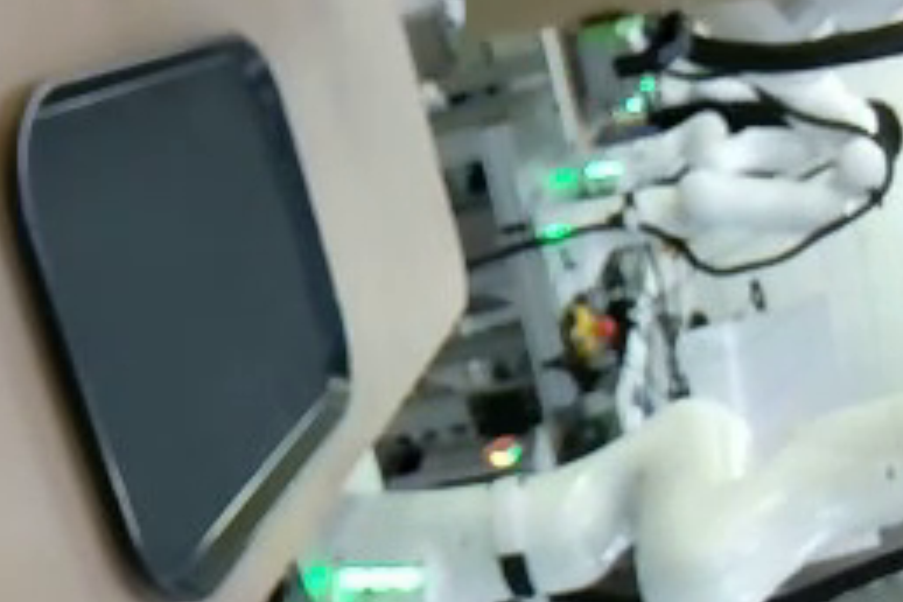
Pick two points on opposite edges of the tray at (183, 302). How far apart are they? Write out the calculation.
Physical span ≈ 26.1 cm
Edges: (121, 69), (253, 530)
Apparent span = √((253 - 121)² + (530 - 69)²) = 480 px
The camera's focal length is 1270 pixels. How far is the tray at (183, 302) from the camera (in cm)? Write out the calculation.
Depth = focal length · physical span / apparent span = 1270 · 26.1 / 480 = 69.1 cm
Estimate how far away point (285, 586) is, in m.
1.018
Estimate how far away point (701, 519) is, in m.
1.014
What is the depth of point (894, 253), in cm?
435.8
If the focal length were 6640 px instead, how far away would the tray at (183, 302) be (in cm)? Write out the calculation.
Depth = focal length · physical span / apparent span = 6640 · 26.1 / 480 = 361.1 cm
